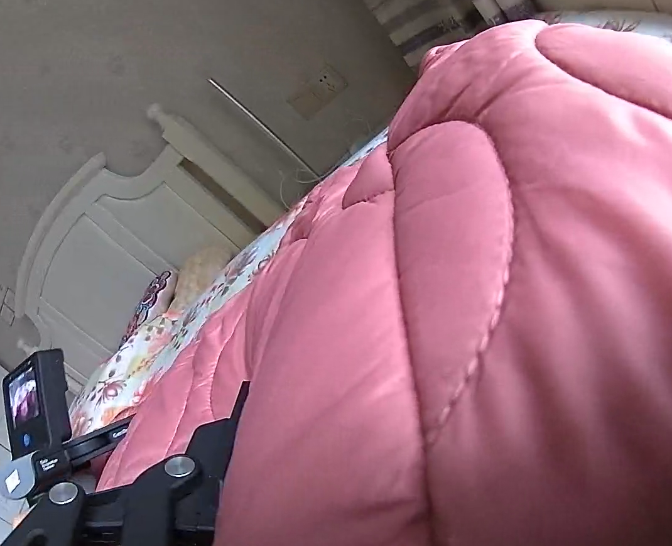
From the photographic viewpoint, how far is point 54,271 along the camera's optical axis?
1334mm

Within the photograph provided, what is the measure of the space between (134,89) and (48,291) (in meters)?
0.99

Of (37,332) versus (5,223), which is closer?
(5,223)

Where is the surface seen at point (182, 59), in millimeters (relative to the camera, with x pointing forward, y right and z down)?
(1008, -459, -675)

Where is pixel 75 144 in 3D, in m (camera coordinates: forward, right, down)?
(1.111, -0.917, -0.482)

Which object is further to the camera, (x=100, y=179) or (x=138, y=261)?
(x=138, y=261)

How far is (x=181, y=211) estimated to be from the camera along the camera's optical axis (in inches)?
48.62

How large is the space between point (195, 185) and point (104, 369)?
74.1 cm

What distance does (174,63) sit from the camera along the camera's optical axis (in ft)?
3.32

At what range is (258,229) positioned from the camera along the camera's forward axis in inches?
50.40

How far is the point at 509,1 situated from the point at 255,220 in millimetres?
1026

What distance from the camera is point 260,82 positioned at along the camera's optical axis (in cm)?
106.7

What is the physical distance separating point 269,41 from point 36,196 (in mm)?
1079

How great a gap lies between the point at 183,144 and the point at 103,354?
1.10 metres

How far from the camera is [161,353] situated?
58.2cm

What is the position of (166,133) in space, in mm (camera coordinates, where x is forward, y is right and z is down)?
(1078, -518, -446)

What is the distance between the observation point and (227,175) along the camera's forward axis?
3.838 feet

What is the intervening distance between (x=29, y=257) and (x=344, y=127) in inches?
54.97

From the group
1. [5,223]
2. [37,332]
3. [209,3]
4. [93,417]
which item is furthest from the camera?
[37,332]

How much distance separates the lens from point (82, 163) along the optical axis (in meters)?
1.15

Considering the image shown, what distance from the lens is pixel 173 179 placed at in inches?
46.35

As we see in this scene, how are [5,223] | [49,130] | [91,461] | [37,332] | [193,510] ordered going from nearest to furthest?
[193,510]
[91,461]
[49,130]
[5,223]
[37,332]

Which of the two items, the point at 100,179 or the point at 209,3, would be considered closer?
the point at 209,3
